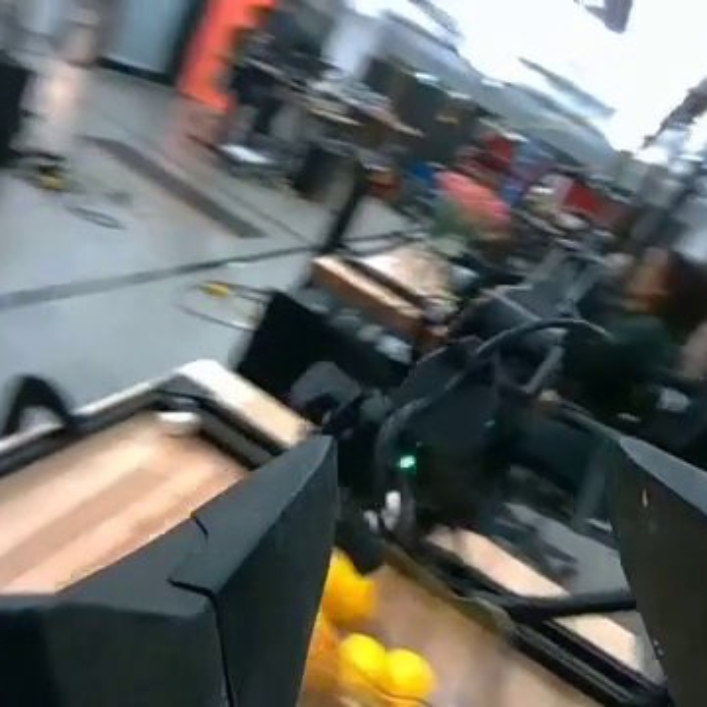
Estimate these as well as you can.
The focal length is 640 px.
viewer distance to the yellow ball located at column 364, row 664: 57cm
